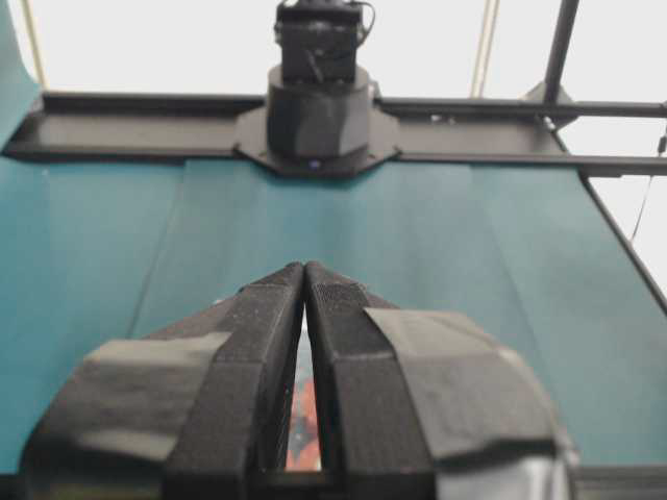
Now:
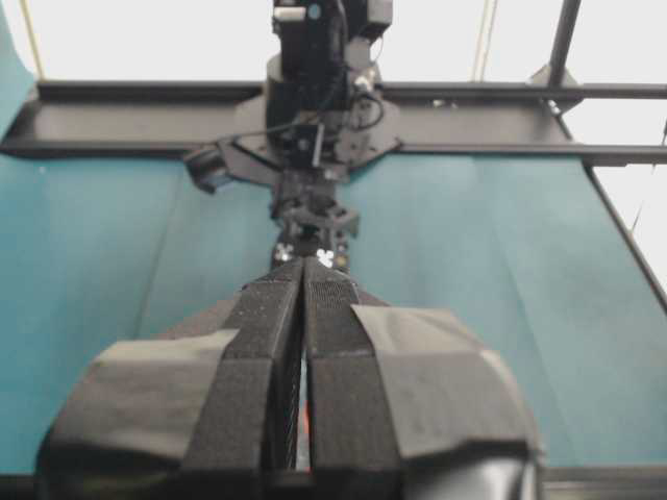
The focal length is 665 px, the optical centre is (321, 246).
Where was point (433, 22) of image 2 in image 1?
[430, 48]
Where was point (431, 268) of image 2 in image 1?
[430, 268]
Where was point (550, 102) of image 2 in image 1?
[546, 118]
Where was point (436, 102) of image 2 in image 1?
[434, 117]
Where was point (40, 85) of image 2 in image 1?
[44, 96]
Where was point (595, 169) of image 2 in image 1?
[591, 179]
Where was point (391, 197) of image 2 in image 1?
[390, 202]
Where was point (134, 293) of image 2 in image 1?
[134, 288]
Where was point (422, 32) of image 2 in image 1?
[420, 58]
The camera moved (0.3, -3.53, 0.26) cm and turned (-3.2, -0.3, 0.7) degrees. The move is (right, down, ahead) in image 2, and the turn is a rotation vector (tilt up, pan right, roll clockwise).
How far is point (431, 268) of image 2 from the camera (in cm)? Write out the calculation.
Match in image 1: (430, 268)
Lens distortion: small
With the camera's turn undone = (430, 268) rotated by (3.2, 0.3, -0.7) degrees = (434, 229)
Disparity in y = 229 - 268 = -39 px
Pixels from centre = 229 - 246 = -17 px
Depth = (focal length * move down - pixels from centre * move ahead) / disparity = (665 * (-3.53) - (-17) * 0.26) / (-39) = (-2347.45 - (-4.42)) / (-39) = -2343.03 / (-39) = 60.1 cm
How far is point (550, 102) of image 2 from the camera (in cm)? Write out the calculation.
Match in image 1: (546, 118)
Lens distortion: small
With the camera's turn undone = (546, 118) rotated by (3.2, 0.3, -0.7) degrees = (551, 76)
Disparity in y = 76 - 102 = -26 px
Pixels from centre = 76 - 246 = -170 px
Depth = (focal length * move down - pixels from centre * move ahead) / disparity = (665 * (-3.53) - (-170) * 0.26) / (-26) = (-2347.45 - (-44.2)) / (-26) = -2303.25 / (-26) = 88.6 cm
